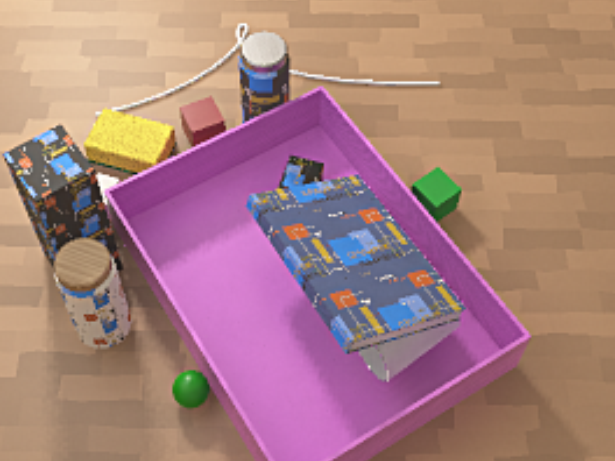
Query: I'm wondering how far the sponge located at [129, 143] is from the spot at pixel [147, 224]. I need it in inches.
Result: 4.2
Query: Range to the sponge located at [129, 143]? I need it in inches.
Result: 46.1
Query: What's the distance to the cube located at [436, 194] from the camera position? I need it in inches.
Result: 44.6
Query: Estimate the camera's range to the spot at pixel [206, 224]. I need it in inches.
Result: 45.3
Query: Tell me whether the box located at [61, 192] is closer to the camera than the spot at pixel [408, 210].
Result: yes
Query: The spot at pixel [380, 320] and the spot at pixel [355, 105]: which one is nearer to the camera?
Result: spot at pixel [380, 320]
